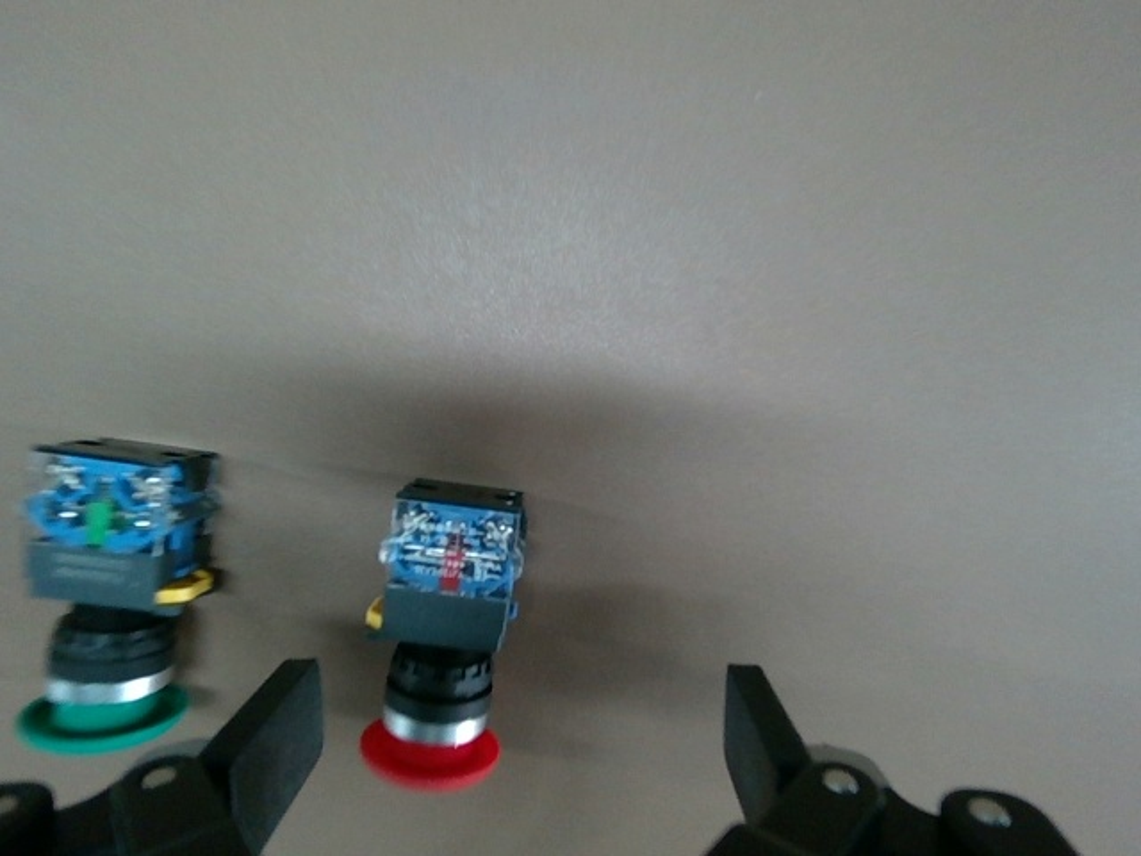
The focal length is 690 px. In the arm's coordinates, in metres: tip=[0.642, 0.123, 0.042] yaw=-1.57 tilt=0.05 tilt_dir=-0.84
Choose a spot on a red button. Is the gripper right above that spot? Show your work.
Red button: pixel (448, 625)
Spot straight below the gripper: (532, 617)
Offset right in the picture ≈ -0.021 m
Offset up in the picture ≈ 0.009 m
Picture right, in the arm's axes = (cos(yaw), sin(yaw)) = (cos(-1.57), sin(-1.57)) = (0.001, -1.000)
Picture up, in the arm's axes = (-sin(yaw), cos(yaw)) = (1.000, 0.001)
Move = offset right × picture right + offset up × picture up = -0.021 × (0.001, -1.000) + 0.009 × (1.000, 0.001) = (0.009, 0.021) m
New position = tip + move = (0.642, 0.123) + (0.009, 0.021) = (0.651, 0.144) m
Length of the move = √(0.009² + 0.021²) = 0.023 m
Lined up (within 0.02 m)? 0.023 ≥ 0.02, so no
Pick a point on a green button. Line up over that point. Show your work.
Green button: pixel (109, 605)
Spot straight below the gripper: (532, 617)
Offset right in the picture ≈ -0.105 m
Offset up in the picture ≈ 0.017 m
Picture right, in the arm's axes = (cos(yaw), sin(yaw)) = (cos(-1.57), sin(-1.57)) = (0.001, -1.000)
Picture up, in the arm's axes = (-sin(yaw), cos(yaw)) = (1.000, 0.001)
Move = offset right × picture right + offset up × picture up = -0.105 × (0.001, -1.000) + 0.017 × (1.000, 0.001) = (0.017, 0.105) m
New position = tip + move = (0.642, 0.123) + (0.017, 0.105) = (0.659, 0.228) m
Length of the move = √(0.017² + 0.105²) = 0.106 m
Lined up to begin with (within 0.02 m)? 0.106 ≥ 0.02, so no
